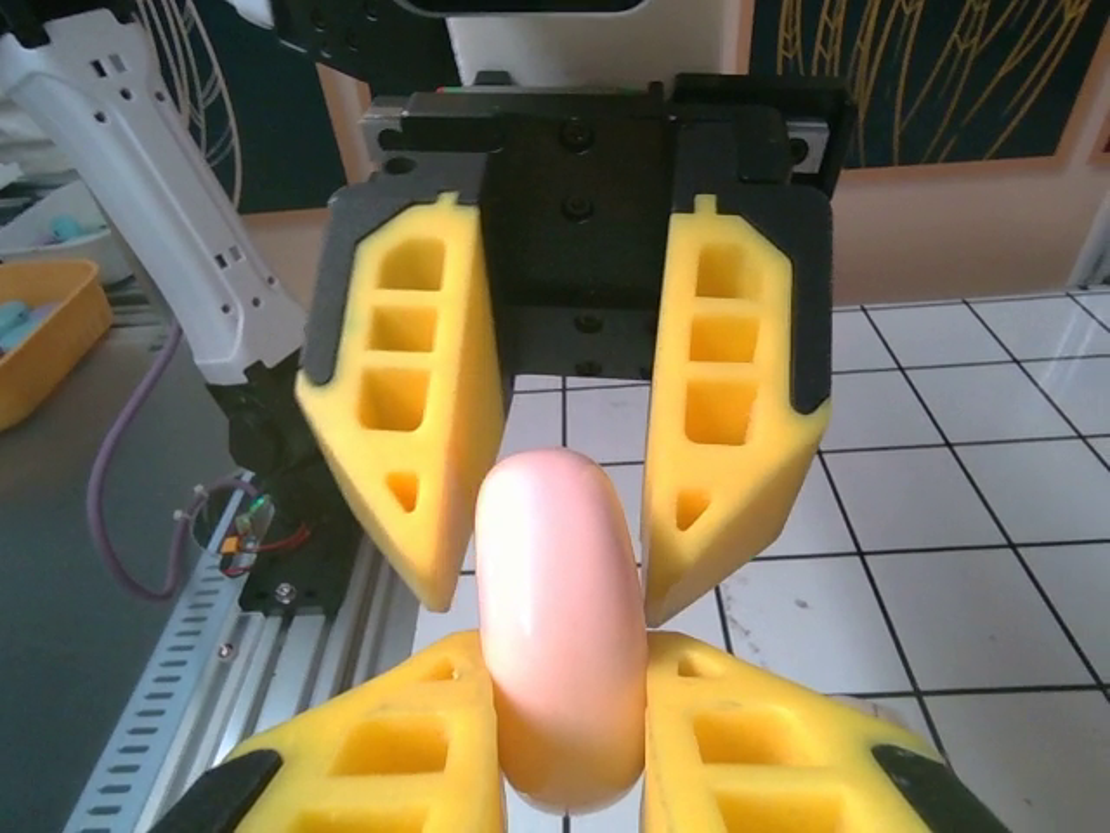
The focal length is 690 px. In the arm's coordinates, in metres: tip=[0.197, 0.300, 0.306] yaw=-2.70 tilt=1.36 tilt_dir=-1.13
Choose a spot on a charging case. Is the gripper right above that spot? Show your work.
Charging case: at (555, 590)
Going straight down, the gripper lands at: (569, 676)
Offset right in the picture ≈ 0.000 m
Offset up in the picture ≈ -0.003 m
Picture right, in the arm's axes = (cos(yaw), sin(yaw)) = (cos(-2.70), sin(-2.70)) = (-0.904, -0.427)
Picture up, in the arm's axes = (-sin(yaw), cos(yaw)) = (0.427, -0.904)
Move = offset right × picture right + offset up × picture up = 0.000 × (-0.904, -0.427) + (-0.003) × (0.427, -0.904) = (-0.001, 0.003) m
Target = tip + move = (0.197, 0.300) + (-0.001, 0.003) = (0.196, 0.303) m
Length of the move = √((-0.001)² + 0.003²) = 0.003 m
Lined up (within 0.02 m)? 0.003 < 0.02, so yes
